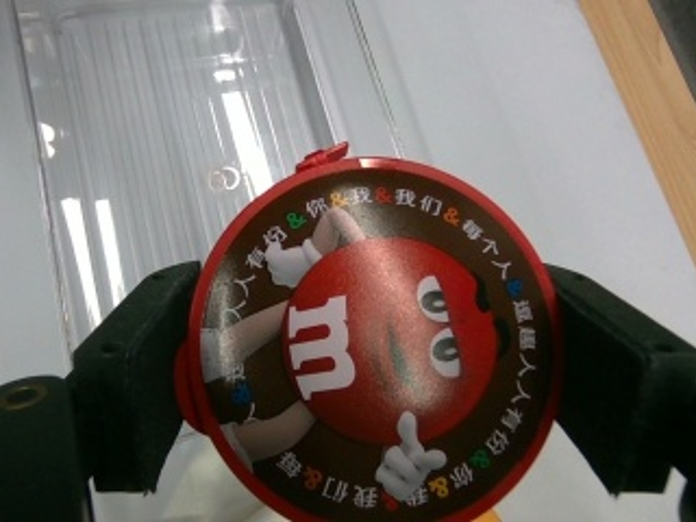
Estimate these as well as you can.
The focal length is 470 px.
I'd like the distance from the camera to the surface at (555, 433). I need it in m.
0.286 meters
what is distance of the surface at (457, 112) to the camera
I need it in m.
0.326 meters
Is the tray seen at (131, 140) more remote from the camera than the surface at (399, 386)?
yes
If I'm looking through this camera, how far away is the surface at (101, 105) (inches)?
10.6 inches
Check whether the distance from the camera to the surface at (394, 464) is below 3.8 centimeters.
no
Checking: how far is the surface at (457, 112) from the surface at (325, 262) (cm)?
27.6 centimeters
